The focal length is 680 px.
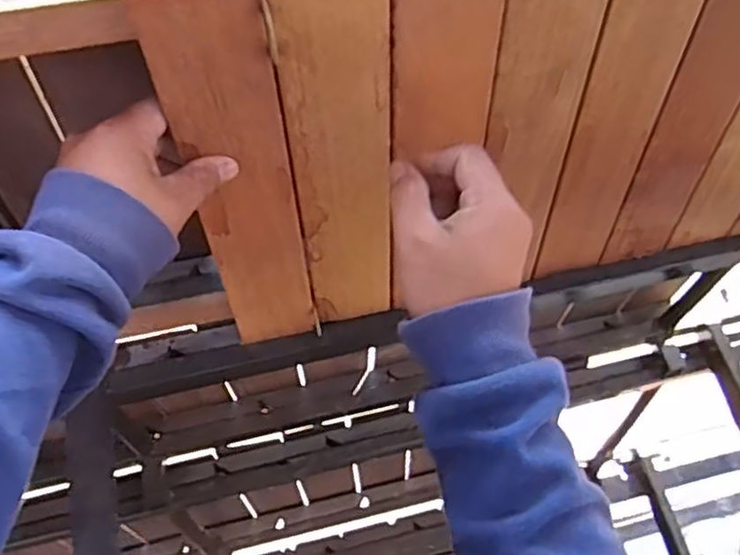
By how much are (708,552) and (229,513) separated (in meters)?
0.98

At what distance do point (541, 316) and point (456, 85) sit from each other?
0.46 meters

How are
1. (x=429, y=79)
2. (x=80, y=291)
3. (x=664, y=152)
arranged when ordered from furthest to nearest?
(x=664, y=152) > (x=429, y=79) > (x=80, y=291)

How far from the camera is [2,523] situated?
318mm

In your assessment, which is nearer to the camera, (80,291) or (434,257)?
(80,291)

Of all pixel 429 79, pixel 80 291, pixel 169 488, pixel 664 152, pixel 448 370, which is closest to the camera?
pixel 80 291

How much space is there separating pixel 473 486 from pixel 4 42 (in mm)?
335

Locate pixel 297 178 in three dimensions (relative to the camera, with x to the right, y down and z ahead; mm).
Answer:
(-48, -66, 456)

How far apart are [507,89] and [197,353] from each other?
1.121 ft

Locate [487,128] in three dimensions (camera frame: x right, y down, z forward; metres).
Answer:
(0.080, -0.101, 0.461)

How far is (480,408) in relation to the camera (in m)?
0.35

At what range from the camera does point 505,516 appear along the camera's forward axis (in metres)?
0.35

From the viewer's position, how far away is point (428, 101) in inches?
16.92

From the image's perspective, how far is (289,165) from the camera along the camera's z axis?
44.4 cm

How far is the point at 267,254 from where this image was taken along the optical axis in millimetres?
509

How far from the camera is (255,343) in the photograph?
59.7 cm

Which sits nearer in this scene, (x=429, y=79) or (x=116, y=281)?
(x=116, y=281)

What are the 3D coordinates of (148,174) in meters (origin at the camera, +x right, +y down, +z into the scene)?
(-0.121, -0.057, 0.373)

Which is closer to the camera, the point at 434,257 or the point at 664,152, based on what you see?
the point at 434,257

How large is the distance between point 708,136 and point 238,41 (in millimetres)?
373

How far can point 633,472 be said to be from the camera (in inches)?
43.47

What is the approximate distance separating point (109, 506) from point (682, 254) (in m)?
0.56

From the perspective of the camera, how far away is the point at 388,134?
44.2cm
